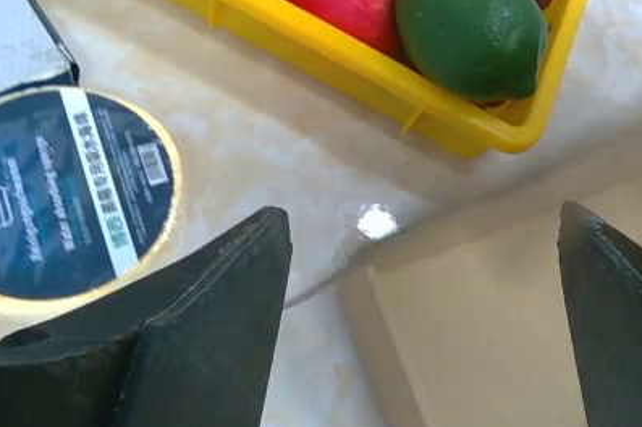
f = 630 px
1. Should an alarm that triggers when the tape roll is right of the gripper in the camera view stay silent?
yes
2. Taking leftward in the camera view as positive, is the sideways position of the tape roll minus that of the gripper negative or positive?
positive
